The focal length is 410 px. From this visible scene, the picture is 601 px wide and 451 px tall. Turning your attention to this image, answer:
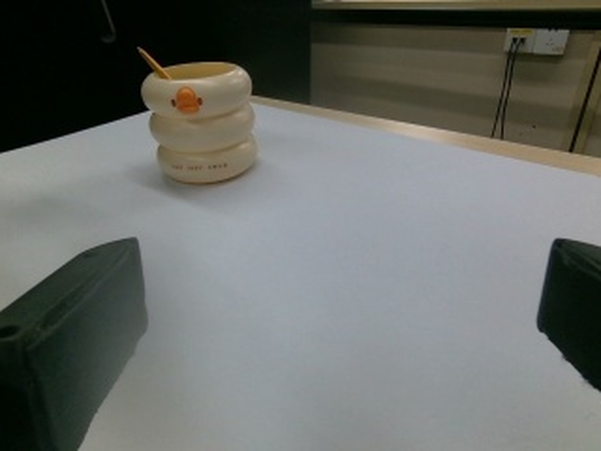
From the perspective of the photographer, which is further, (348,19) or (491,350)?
(348,19)

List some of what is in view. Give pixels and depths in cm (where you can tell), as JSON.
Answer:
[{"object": "cup", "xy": [198, 121], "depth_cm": 35.9}, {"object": "thin orange stick", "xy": [154, 62]}]

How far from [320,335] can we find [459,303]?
84mm

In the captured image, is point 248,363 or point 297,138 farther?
point 297,138

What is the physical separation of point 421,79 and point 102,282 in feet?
5.208

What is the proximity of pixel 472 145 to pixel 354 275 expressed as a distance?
1.027ft

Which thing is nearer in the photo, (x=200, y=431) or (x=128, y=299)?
(x=128, y=299)

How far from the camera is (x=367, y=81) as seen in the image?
5.297ft

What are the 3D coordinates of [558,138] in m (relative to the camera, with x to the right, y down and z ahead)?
(0.842, -0.285, 1.314)

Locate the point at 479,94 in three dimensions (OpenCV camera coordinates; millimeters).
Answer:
(616, -448, 1388)

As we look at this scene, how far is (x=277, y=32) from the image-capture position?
1.252 m

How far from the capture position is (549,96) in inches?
50.18

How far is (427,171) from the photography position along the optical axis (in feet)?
1.276

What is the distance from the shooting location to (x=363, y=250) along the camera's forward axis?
28.7 centimetres

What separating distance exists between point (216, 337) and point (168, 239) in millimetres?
116

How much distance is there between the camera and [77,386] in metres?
0.065

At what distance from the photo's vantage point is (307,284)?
0.260 m

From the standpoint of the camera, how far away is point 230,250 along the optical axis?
0.973ft
